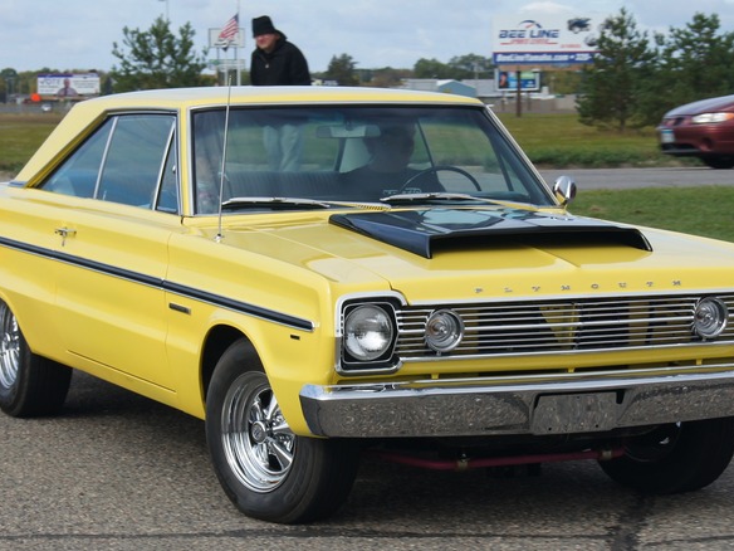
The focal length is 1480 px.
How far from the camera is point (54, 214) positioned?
20.8 ft

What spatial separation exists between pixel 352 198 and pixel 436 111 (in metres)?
0.70

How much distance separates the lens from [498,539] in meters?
4.70

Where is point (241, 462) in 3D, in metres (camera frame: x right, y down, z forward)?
(-0.42, 0.63, 4.98)

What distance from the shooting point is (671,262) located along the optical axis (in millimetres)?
4855

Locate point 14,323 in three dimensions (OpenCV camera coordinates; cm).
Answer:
(-164, 22, 688)

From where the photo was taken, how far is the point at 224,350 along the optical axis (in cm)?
520

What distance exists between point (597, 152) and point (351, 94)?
733 inches

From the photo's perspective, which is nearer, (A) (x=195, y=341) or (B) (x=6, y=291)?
(A) (x=195, y=341)

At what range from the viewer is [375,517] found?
4961 millimetres

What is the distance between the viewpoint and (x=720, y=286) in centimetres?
480

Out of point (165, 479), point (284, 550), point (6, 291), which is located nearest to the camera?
point (284, 550)

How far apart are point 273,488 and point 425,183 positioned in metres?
1.66

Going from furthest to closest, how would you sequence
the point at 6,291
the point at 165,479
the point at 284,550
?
the point at 6,291 → the point at 165,479 → the point at 284,550

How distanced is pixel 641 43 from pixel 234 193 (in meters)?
36.0

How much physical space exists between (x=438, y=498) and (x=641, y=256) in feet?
3.69

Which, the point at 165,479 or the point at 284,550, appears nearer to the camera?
the point at 284,550

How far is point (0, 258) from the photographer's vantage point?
6.76 metres

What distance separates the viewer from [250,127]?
5.87 metres

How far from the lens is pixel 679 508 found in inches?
203

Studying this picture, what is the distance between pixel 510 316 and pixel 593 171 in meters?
17.2

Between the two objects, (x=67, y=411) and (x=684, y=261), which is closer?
(x=684, y=261)

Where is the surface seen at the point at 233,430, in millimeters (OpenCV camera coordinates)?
(-450, 522, 4980)
